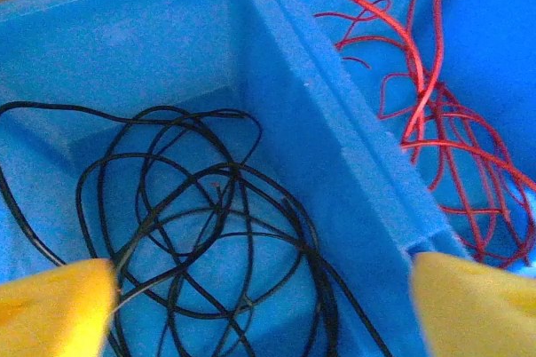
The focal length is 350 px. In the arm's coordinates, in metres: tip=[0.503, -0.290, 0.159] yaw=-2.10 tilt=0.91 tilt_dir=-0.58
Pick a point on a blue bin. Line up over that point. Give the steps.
Blue bin: at (190, 30)
Going straight down, the gripper lands at: (249, 298)
Error right in the picture ~ -0.035 m
Error up in the picture ~ 0.139 m
Picture right, in the arm's axes = (cos(yaw), sin(yaw)) = (cos(-2.10), sin(-2.10)) = (-0.505, -0.863)
Picture up, in the arm's axes = (-sin(yaw), cos(yaw)) = (0.863, -0.505)
Move = error right * picture right + error up * picture up = -0.035 * (-0.505, -0.863) + 0.139 * (0.863, -0.505) = (0.138, -0.040) m
Target = tip + move = (0.503, -0.290) + (0.138, -0.040) = (0.641, -0.330) m
Distance to move = sqrt(0.138**2 + (-0.040)**2) = 0.144 m
Lined up to begin with (within 0.02 m)? 0.144 >= 0.02, so no
